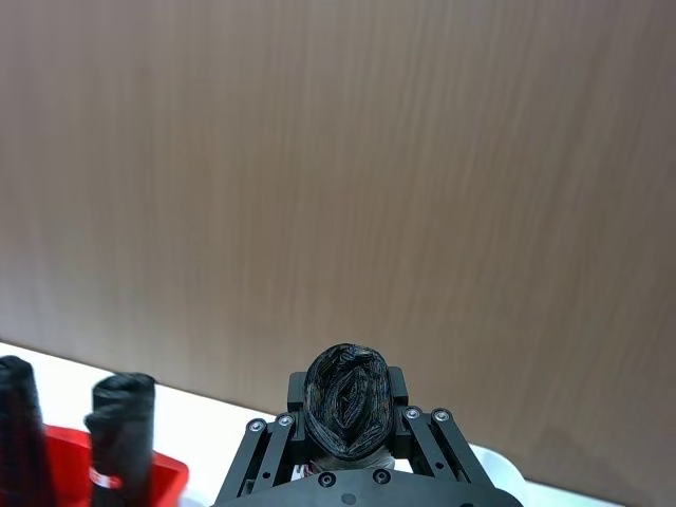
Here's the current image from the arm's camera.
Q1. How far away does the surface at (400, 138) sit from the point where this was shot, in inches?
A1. 15.3 inches.

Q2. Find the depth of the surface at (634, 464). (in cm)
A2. The camera is 44.8 centimeters from the surface at (634, 464).

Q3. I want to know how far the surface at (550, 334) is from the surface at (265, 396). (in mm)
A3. 342 millimeters

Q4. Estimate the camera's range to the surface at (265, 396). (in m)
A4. Roughly 0.531 meters.

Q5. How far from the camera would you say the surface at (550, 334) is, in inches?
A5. Around 16.5 inches.

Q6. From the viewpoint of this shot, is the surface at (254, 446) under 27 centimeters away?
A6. Yes

